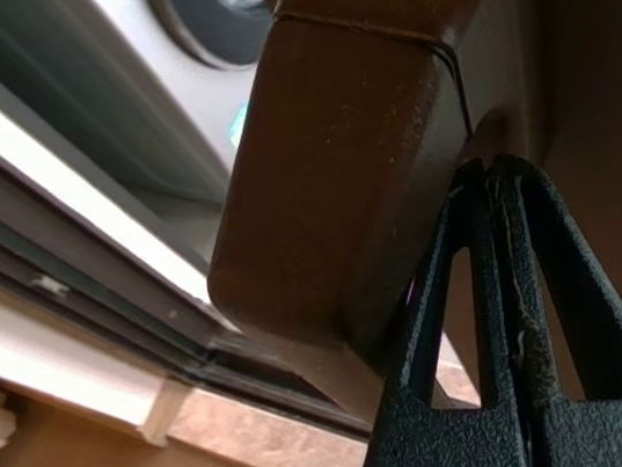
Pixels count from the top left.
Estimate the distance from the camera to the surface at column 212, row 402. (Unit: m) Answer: 1.34 meters.
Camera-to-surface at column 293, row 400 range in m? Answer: 1.29 meters.
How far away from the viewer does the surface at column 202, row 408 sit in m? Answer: 1.34 meters.
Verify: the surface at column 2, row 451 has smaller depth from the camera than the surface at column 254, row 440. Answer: No.
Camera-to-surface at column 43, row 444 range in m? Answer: 1.45 meters.
